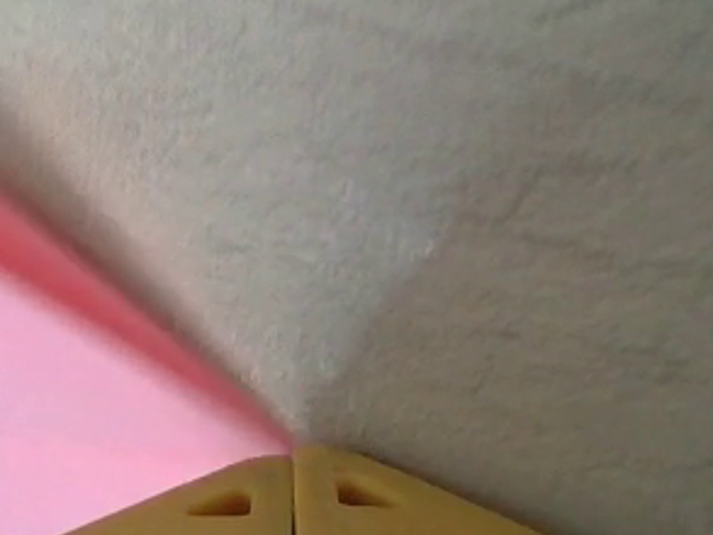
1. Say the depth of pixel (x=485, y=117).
Approx. 66 mm.
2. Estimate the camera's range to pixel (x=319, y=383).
Approx. 91 mm.
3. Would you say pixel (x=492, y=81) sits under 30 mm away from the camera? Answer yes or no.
No.
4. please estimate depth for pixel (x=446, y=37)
Approx. 65 mm.
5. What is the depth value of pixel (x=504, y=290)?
Approx. 72 mm.
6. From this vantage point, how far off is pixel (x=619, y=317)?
Approx. 67 mm.
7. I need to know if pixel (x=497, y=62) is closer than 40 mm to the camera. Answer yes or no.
No.
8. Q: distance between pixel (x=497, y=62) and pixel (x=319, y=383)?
Approx. 39 mm.
